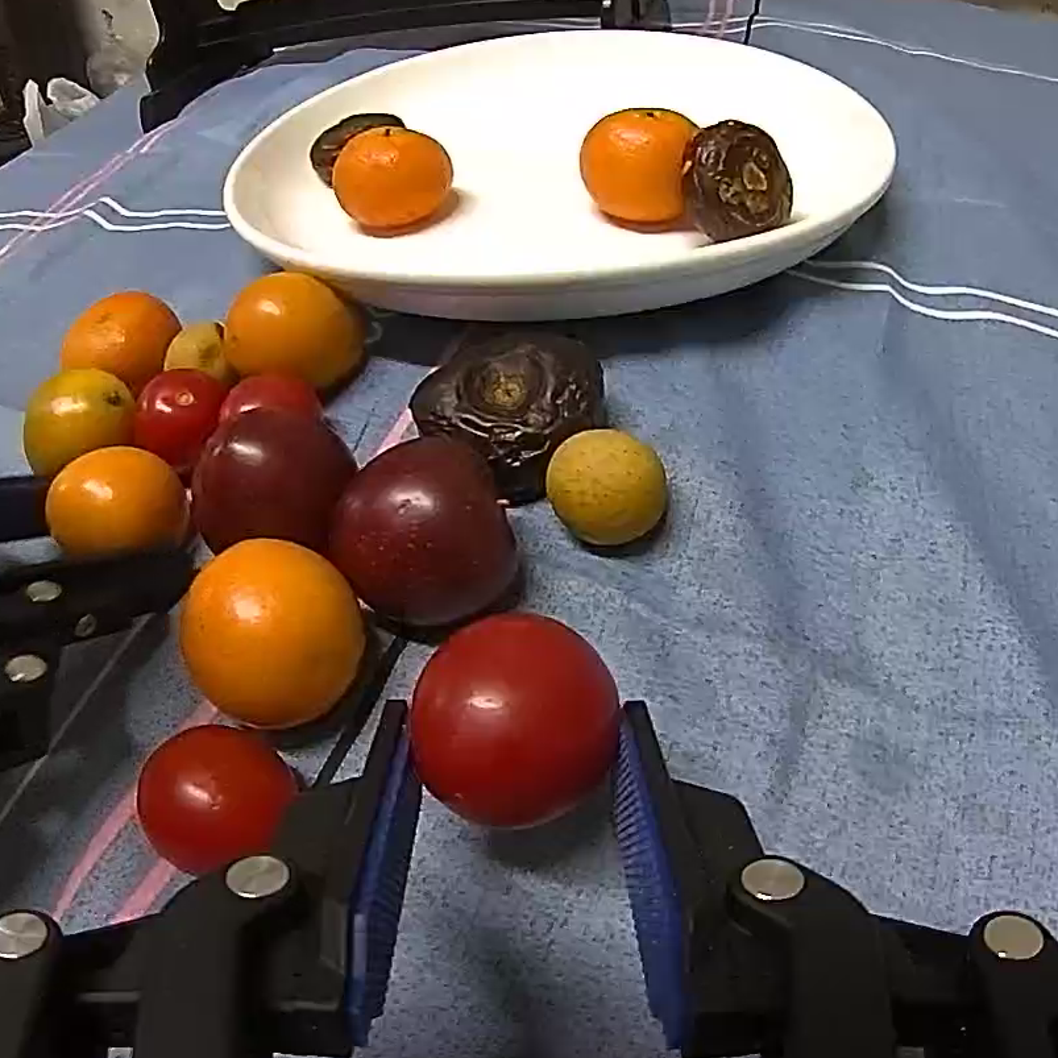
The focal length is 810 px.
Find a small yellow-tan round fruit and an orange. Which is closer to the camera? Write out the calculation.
Small yellow-tan round fruit: pixel (604, 482), depth ≈ 16.8 cm
Orange: pixel (266, 625), depth ≈ 14.3 cm
Comparison: 14.3 < 16.8
Closer to the camera: orange
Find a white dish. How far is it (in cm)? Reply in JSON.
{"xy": [523, 244], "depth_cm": 26.9}
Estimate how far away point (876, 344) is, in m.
0.214
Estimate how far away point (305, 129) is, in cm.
32.7
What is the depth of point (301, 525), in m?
0.169
